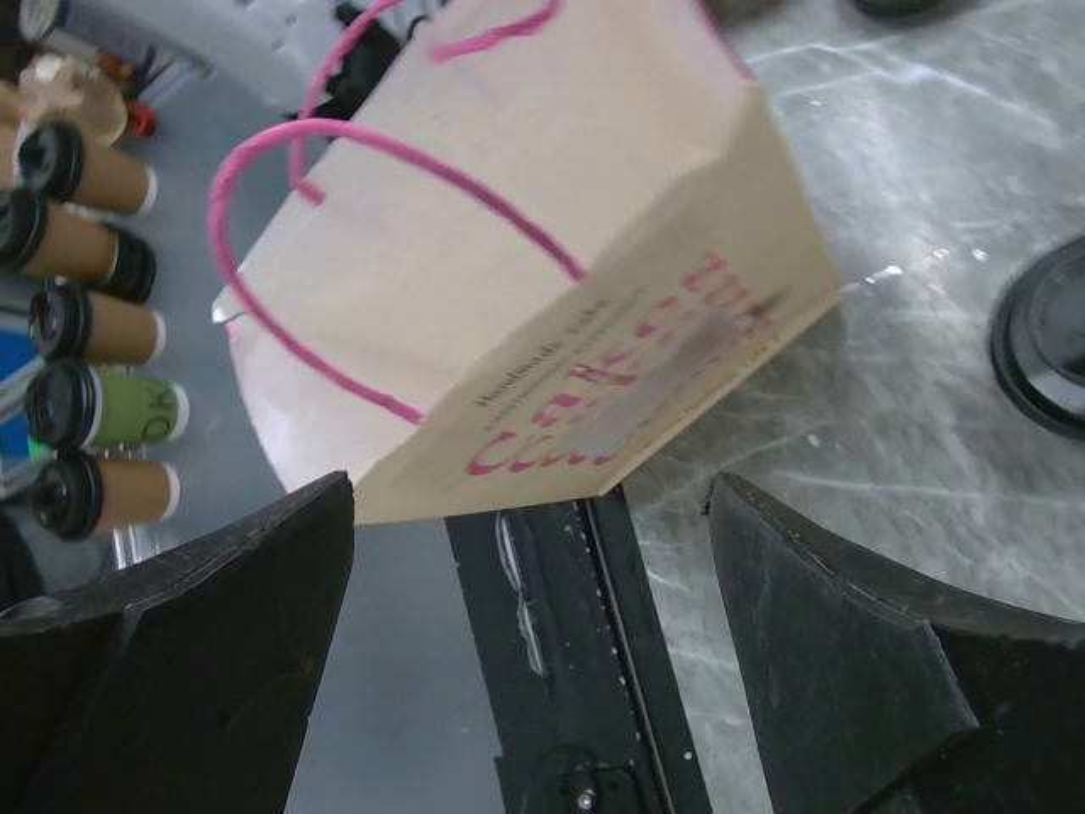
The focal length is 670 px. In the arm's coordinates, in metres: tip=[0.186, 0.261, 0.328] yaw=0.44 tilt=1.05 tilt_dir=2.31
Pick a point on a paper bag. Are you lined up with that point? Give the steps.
Paper bag: pixel (616, 122)
Spot straight below the gripper: (780, 477)
Gap right in the picture ≈ 0.001 m
Gap up in the picture ≈ 0.109 m
Picture right, in the arm's axes = (cos(yaw), sin(yaw)) = (cos(0.44), sin(0.44)) = (0.905, 0.426)
Picture up, in the arm's axes = (-sin(yaw), cos(yaw)) = (-0.426, 0.905)
Move = gap right * picture right + gap up * picture up = 0.001 * (0.905, 0.426) + 0.109 * (-0.426, 0.905) = (-0.046, 0.099) m
New position = tip + move = (0.186, 0.261) + (-0.046, 0.099) = (0.140, 0.360) m
Length of the move = sqrt((-0.046)^2 + 0.099^2) = 0.109 m
Lined up (within 0.02 m)? 0.109 >= 0.02, so no
